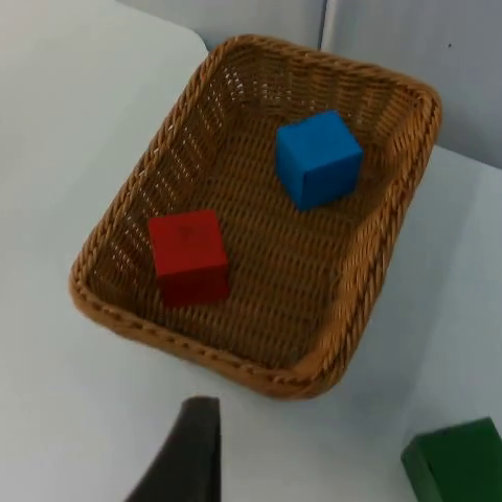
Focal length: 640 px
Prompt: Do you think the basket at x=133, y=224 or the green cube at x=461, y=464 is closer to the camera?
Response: green cube

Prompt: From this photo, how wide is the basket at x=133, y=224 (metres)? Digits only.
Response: 0.197

